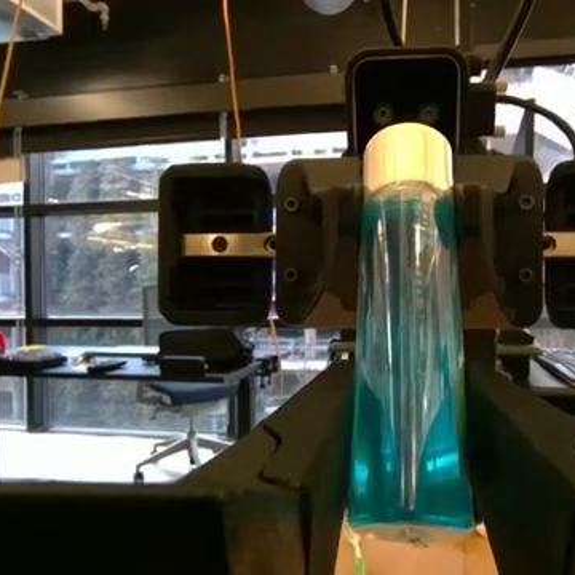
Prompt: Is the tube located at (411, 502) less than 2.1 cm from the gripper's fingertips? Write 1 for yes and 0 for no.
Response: 0

